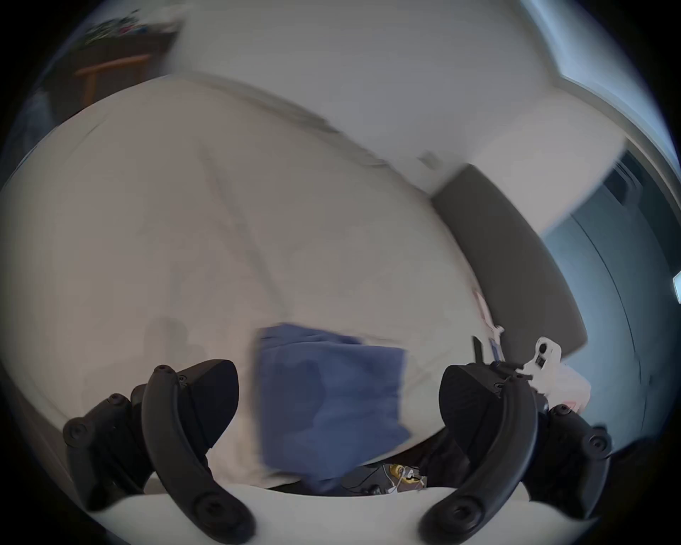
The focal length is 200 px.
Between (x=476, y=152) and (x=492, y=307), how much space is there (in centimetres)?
125.2

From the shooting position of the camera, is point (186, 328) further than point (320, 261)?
No

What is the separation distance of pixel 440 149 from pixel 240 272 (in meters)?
1.619

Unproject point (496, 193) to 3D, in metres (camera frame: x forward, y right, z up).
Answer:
(1.048, 1.071, 0.551)

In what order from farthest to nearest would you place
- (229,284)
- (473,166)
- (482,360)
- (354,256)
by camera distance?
1. (473,166)
2. (482,360)
3. (354,256)
4. (229,284)

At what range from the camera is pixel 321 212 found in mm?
459

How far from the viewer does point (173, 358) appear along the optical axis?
146 mm

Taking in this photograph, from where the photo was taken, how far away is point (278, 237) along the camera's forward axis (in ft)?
1.088

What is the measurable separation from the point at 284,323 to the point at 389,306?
240 millimetres

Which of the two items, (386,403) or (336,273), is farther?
(336,273)

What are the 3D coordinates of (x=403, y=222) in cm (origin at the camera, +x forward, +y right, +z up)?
(79.4, 25.8, 21.1)

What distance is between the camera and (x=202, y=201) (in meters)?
0.268

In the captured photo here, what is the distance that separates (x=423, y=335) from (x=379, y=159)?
129.8 centimetres

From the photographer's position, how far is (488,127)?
1.021m

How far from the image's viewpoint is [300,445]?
0.164 m

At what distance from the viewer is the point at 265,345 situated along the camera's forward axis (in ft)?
0.716

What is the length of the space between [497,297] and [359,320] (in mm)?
1058

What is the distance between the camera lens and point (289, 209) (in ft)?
1.288

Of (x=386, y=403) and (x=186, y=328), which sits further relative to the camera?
(x=386, y=403)

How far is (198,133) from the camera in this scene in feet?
1.144

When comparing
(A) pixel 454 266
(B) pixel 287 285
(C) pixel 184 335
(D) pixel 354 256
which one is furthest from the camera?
(A) pixel 454 266

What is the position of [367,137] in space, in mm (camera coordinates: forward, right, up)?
(1154, 177, 910)

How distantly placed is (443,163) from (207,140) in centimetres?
160.1
